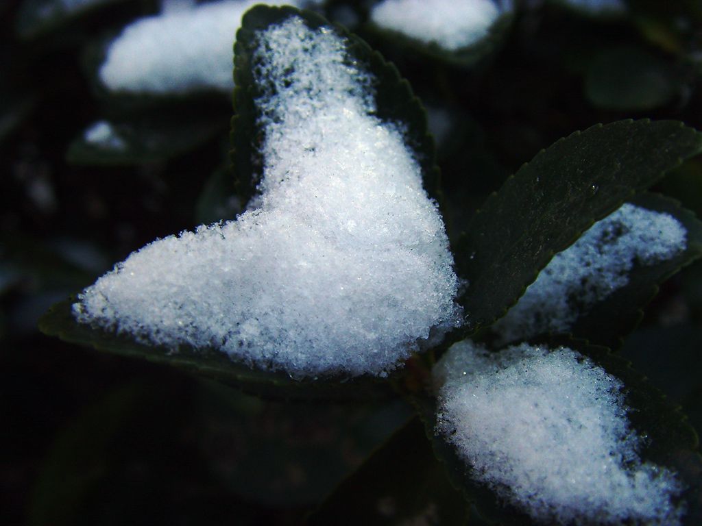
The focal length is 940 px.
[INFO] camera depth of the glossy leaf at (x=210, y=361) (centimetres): 11
